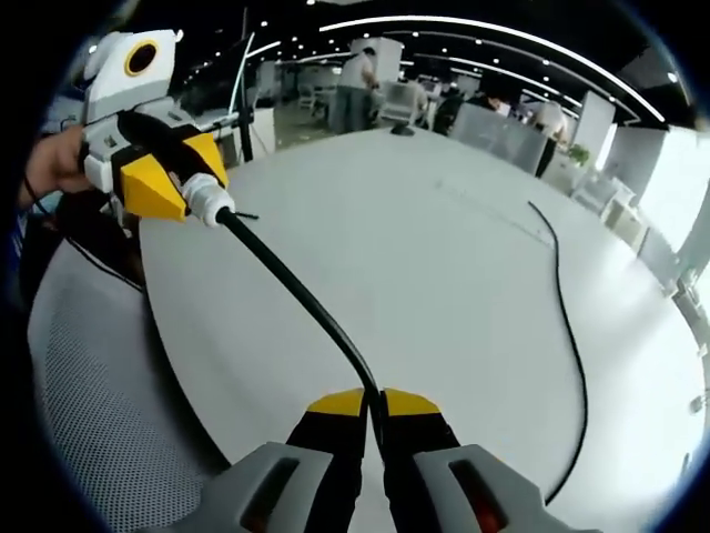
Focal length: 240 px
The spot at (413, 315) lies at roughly 245 mm from the camera.
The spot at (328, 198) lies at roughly 404 mm from the camera.
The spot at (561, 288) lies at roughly 294 mm from the camera.
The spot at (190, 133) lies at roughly 98 mm from the camera.
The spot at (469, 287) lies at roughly 280 mm from the camera.
